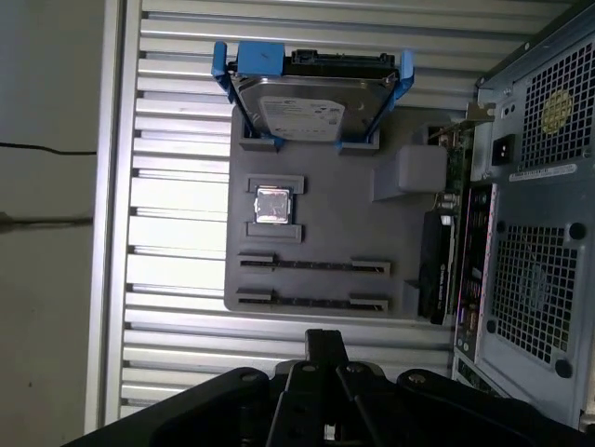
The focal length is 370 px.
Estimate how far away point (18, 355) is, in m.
1.22
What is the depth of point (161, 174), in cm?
37.2
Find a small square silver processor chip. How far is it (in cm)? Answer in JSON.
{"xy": [273, 200], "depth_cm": 35.0}
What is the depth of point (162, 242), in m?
0.37
